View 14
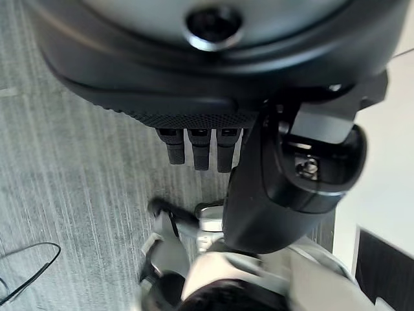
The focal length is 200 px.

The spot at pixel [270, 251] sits 9.0 cm from the camera.
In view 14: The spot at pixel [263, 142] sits 6.2 cm from the camera.
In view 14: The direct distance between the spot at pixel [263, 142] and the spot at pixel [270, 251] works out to 5.5 cm.
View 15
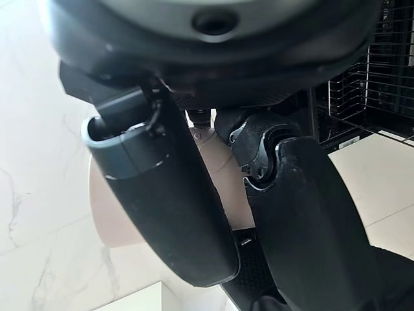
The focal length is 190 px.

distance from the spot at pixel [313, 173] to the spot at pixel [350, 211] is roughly 2.0 cm
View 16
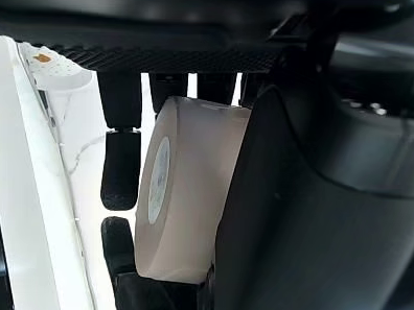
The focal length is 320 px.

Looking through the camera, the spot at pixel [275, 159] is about 6.3 cm away.
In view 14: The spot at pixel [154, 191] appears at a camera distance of 60.2 cm.
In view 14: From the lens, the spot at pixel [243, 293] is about 11.7 cm away.
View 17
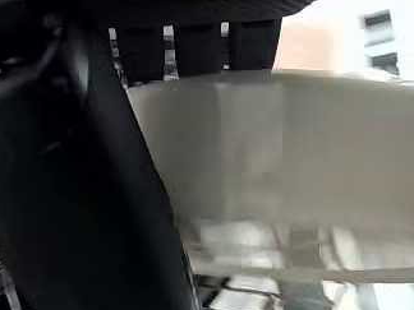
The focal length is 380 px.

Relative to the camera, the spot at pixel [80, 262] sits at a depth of 7.4 cm.
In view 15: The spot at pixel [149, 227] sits 6.9 cm from the camera.
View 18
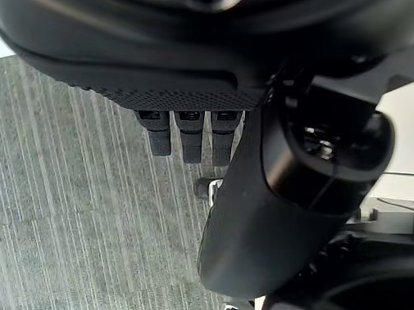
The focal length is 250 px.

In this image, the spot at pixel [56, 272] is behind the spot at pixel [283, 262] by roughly 55.7 cm.
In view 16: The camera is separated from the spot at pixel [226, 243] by 8.1 cm.
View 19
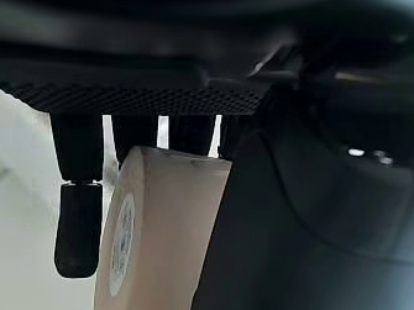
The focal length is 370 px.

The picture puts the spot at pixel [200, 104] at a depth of 9.9 cm.
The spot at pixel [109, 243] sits 12.0 cm from the camera.
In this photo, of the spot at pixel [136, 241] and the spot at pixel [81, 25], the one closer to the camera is the spot at pixel [81, 25].
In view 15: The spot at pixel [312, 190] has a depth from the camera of 8.1 cm.
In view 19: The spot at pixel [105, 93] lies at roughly 8.6 cm from the camera.
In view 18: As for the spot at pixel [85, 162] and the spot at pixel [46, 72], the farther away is the spot at pixel [85, 162].
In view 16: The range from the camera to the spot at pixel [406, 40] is 5.2 cm.
